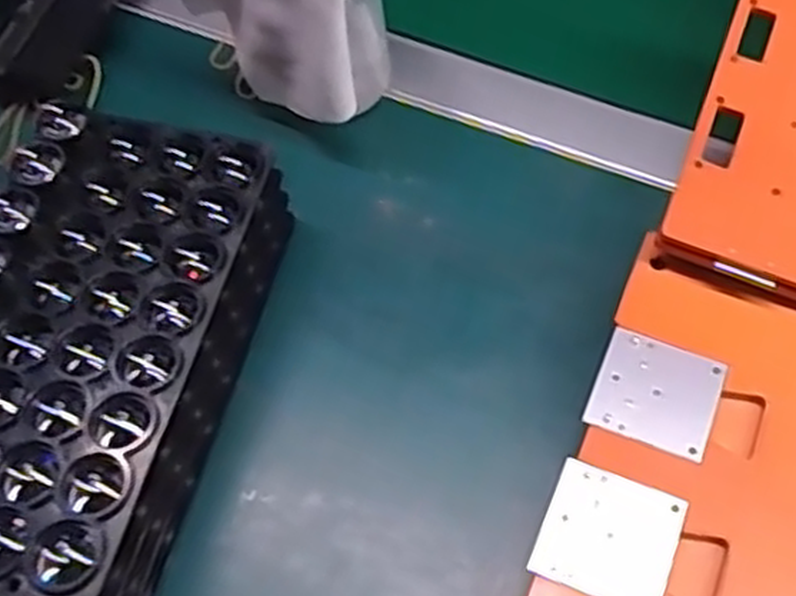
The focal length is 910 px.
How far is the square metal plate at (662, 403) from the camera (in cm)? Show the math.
Endpoints: (597, 372), (715, 414)
True size ≈ 4.9 cm
Size in the image = √((715 - 597)² + (414 - 372)²) = 125 px
Distance = focal length · true size / size in the image = 910 · 4.9 / 125 = 35.7 cm
